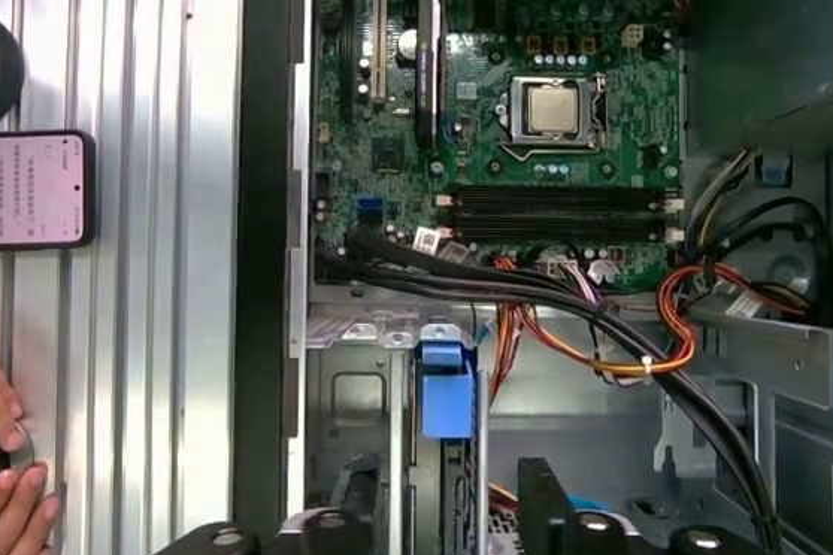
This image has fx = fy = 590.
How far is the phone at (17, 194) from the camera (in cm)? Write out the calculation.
Actual span ≈ 7.9 cm
Edge pixels: (17, 133), (17, 249)
Span in pixels = 249 − 133 = 116 px
Depth = focal length × actual span ÷ span in pixels = 590 × 7.9 ÷ 116 = 40.2 cm
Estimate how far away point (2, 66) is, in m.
0.403
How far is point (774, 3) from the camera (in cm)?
30.7
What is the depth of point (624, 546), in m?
0.097
